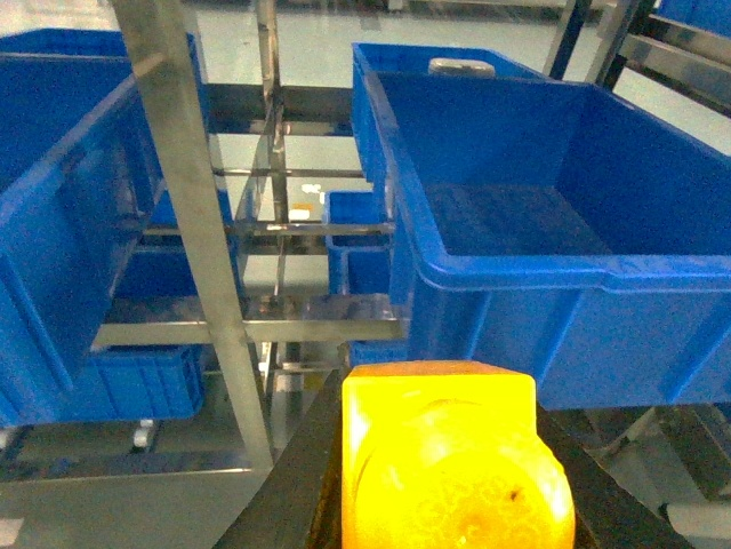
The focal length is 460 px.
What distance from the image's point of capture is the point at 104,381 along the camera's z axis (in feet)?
2.553

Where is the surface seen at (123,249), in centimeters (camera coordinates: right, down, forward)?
(-28.0, -3.7, 51.3)

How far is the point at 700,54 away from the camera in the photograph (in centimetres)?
85.0

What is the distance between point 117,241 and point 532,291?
0.425 m

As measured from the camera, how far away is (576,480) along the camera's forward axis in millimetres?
67

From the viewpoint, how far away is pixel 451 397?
7.2 centimetres

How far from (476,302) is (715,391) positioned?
0.925 feet

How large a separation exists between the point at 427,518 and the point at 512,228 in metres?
0.668

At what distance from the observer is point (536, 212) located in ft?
2.361

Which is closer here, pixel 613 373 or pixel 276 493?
pixel 276 493

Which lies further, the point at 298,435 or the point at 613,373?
the point at 613,373

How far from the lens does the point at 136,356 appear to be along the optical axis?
0.756m

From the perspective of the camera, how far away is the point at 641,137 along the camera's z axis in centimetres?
57.4

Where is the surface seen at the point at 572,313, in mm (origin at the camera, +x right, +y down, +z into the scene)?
(137, 21, 319)

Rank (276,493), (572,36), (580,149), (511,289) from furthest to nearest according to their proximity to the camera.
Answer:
(572,36) → (580,149) → (511,289) → (276,493)

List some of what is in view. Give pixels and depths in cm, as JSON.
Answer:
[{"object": "orange-yellow block", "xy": [447, 458], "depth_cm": 6.0}, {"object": "deep blue bin", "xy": [538, 219], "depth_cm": 70.2}]

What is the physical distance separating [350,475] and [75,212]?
0.416 metres

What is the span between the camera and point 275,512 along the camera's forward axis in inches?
2.39
